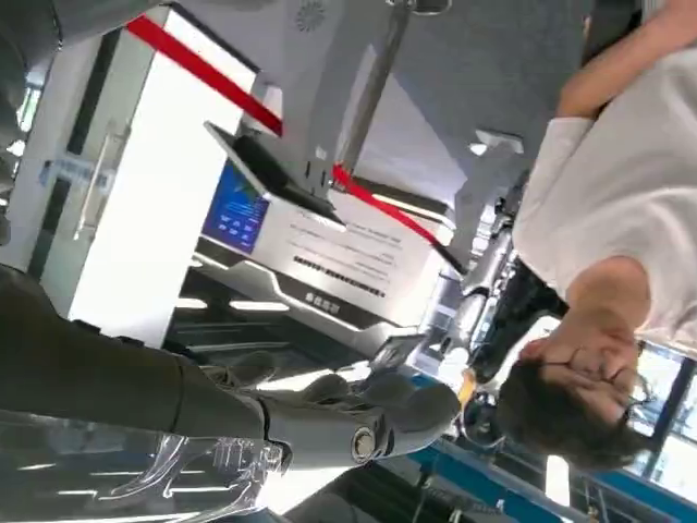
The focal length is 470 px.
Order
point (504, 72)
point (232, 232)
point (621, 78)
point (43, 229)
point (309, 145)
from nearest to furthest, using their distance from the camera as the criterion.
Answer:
point (621, 78) → point (309, 145) → point (504, 72) → point (43, 229) → point (232, 232)

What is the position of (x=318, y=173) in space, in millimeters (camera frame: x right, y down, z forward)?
(-93, -266, 1430)

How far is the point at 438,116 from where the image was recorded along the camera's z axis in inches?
138.12

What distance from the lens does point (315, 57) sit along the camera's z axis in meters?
1.356

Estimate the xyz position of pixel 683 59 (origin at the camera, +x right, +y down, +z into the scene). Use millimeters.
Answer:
(557, -337, 805)

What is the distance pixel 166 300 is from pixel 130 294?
14.84 inches

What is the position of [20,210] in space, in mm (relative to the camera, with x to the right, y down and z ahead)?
(-2451, -379, 3391)

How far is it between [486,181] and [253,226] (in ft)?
17.229

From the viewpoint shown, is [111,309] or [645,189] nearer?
[645,189]

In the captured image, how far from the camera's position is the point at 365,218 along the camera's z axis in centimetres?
778.1

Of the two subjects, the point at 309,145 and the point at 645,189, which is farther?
the point at 309,145

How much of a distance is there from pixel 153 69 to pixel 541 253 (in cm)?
291.0

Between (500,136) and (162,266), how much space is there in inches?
106.61

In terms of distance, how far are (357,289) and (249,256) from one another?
2.058 metres

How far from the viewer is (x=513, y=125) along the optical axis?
3147 millimetres

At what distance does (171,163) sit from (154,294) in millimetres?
1037

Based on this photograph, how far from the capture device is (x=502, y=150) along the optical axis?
11.966ft

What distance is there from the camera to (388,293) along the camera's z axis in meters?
7.624

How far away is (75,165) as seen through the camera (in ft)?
10.379

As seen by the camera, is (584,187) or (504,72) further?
(504,72)

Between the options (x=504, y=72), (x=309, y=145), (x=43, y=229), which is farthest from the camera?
(x=43, y=229)

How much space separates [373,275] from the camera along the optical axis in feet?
25.303

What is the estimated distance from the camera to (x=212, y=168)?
12.438ft
